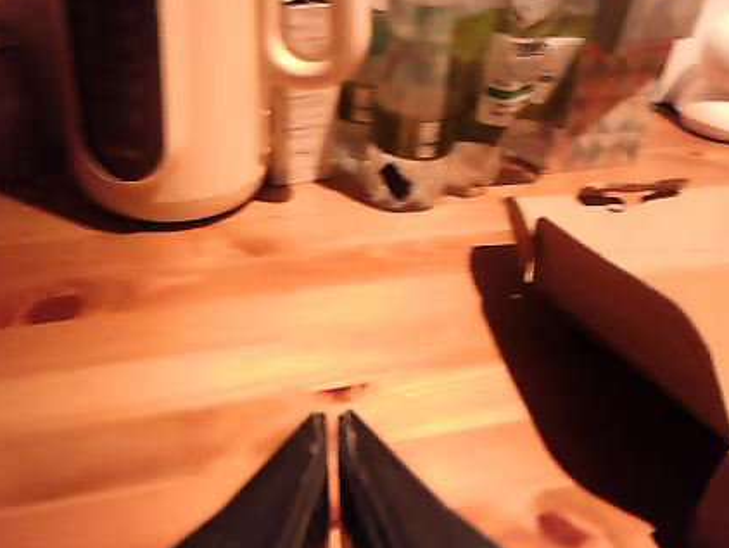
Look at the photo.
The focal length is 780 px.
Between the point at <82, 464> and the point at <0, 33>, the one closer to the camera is the point at <82, 464>.
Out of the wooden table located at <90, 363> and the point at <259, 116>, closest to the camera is the wooden table located at <90, 363>.
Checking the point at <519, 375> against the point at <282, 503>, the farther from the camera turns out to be the point at <519, 375>.
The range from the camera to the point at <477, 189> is 653 mm.
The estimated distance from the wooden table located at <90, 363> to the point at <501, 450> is 238 mm.
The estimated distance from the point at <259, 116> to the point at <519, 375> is 251 mm.
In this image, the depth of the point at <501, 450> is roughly 428 mm.
